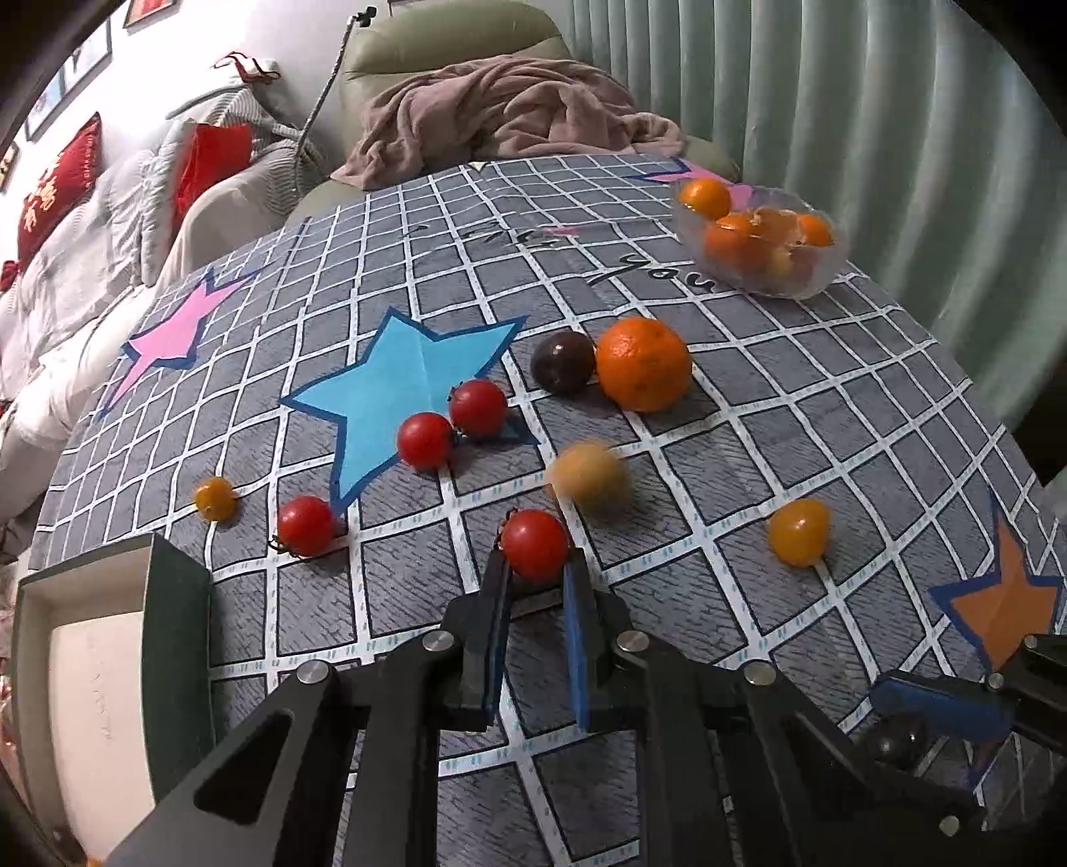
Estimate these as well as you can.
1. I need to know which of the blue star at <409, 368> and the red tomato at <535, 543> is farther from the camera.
the blue star
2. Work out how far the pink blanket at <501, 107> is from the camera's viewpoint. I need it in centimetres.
approx. 60.5cm
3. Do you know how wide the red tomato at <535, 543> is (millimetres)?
approx. 20mm
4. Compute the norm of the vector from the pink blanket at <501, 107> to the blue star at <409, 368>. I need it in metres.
approx. 0.778m
